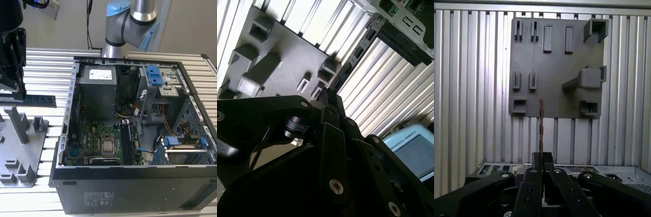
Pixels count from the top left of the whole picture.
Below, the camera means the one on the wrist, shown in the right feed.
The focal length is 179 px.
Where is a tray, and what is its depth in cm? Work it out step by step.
Pixel: (556, 67)
Opposite edges: (557, 118), (559, 19)
Size in pixels = √((559 - 557)² + (118 - 19)²) = 99 px
True size ≈ 21.6 cm
Distance = focal length · true size / size in pixels = 179 · 21.6 / 99 = 39.1 cm
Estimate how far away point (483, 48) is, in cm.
39.5
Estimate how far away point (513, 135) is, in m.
0.402
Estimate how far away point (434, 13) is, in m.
0.397
